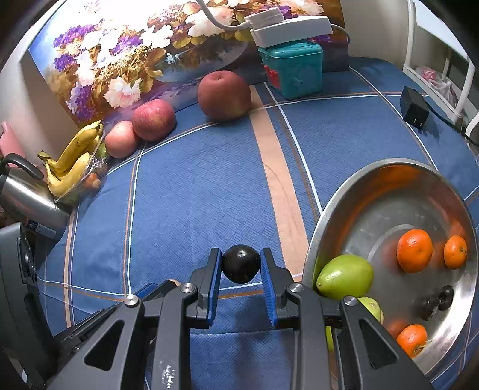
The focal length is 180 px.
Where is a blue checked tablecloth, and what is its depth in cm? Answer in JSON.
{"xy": [191, 195], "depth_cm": 21.2}
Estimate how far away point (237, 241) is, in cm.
17.6
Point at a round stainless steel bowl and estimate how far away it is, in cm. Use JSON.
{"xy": [374, 192], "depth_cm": 14.3}
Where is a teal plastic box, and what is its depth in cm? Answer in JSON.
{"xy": [294, 70], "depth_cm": 19.1}
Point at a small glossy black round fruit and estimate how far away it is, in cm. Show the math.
Location: (241, 264)
Opposite edges: (241, 244), (241, 284)
Size in pixels = 284 - 244 = 40 px
Physical size: about 2.7 cm
Distance from the camera = focal length * physical size / size in pixels = 180 * 2.7 / 40 = 12.2 cm
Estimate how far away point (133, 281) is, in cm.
18.9
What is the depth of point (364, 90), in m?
0.212
